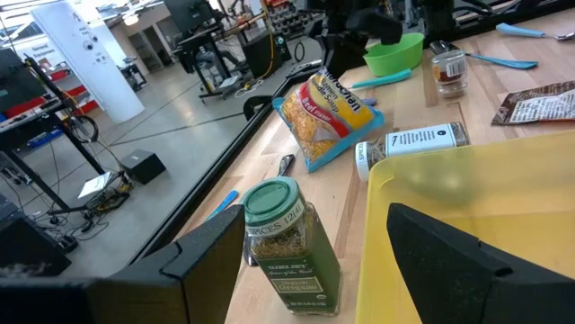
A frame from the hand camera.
> Shove the spice jar seen at (442, 136) away from the green-lidded jar seen at (292, 250): does it go right or left in this picture?
right
> Which way does the spice jar seen at (442, 136) slide in the picture if it's pulled toward the green-lidded jar seen at (292, 250), right or left?
left
> If someone said the green-lidded jar seen at (292, 250) is nearer the camera than the yellow ramen packet seen at (328, 118), would they be right or wrong?
right
> Suppose the green-lidded jar seen at (292, 250) and the yellow ramen packet seen at (328, 118) traded spots. Would the green-lidded jar seen at (292, 250) then be nearer the camera than the yellow ramen packet seen at (328, 118)?
no
> If this photo were flipped upside down, would the yellow ramen packet seen at (328, 118) appear below the green-lidded jar seen at (292, 250)?
yes
